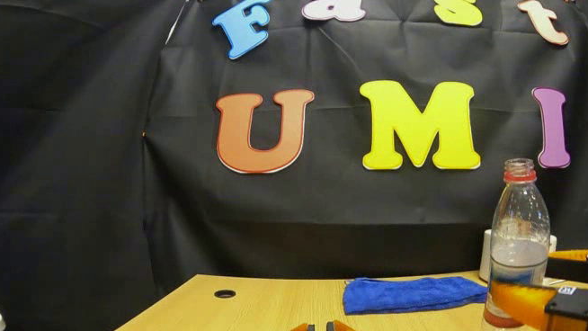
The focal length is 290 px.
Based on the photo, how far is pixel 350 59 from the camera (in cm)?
85.3

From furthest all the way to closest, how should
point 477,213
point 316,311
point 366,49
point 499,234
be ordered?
point 366,49 → point 477,213 → point 316,311 → point 499,234

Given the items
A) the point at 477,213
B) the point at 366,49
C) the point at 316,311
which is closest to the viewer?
the point at 316,311

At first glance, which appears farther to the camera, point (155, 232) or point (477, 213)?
point (155, 232)

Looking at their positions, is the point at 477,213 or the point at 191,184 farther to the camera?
the point at 191,184

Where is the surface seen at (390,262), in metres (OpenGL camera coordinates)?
(0.264, -0.296, -0.712)

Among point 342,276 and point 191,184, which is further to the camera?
point 191,184

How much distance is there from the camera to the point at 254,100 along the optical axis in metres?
0.908

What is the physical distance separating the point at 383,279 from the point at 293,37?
94.2 centimetres

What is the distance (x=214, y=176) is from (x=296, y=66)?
482mm

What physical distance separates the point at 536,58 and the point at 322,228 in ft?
3.325

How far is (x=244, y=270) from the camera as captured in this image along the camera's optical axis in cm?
79.5

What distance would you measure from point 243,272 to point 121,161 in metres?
0.560

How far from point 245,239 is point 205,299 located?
0.847 ft

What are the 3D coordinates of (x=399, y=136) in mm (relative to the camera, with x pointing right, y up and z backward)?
(293, 100, -768)

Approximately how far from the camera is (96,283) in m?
0.640

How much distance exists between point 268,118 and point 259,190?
25.4 cm

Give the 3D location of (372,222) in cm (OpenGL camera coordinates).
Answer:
(20.9, -17.0, -72.9)

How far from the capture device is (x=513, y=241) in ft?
0.626

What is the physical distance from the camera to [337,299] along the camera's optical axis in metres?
0.579

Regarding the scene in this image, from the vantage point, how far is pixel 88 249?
653 millimetres

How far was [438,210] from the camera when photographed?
701mm

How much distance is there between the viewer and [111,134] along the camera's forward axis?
0.789m
